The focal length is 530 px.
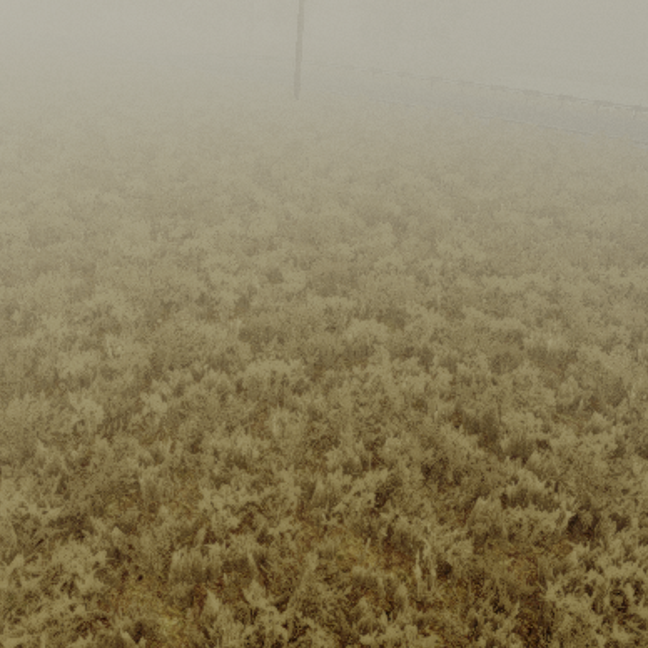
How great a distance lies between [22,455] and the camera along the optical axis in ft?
18.5

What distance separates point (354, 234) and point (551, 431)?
581 centimetres

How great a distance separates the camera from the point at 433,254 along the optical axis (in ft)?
34.3

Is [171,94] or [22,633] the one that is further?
[171,94]

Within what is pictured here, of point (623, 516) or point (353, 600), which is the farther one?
point (623, 516)

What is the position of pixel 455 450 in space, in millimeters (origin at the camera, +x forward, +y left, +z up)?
(5886, -1397, -1284)

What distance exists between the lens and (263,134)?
16717 millimetres

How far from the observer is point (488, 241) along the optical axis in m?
11.0

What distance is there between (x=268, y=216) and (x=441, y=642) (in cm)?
771

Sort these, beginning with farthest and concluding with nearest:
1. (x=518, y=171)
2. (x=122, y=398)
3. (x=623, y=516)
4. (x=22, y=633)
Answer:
(x=518, y=171)
(x=122, y=398)
(x=623, y=516)
(x=22, y=633)

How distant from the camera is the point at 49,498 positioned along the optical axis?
501 cm

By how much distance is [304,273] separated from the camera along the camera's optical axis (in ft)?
30.4

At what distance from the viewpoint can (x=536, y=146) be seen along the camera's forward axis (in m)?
19.3

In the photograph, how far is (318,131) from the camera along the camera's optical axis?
62.6 ft

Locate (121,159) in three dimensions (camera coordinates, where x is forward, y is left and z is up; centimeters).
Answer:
(1384, 538, 442)

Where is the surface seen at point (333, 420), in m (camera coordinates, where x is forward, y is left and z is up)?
(6.03, -0.11, -0.99)

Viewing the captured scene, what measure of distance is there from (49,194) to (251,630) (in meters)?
9.57

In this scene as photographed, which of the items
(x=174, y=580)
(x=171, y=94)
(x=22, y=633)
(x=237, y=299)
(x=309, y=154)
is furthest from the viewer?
(x=171, y=94)

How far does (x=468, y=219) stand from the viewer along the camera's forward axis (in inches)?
493
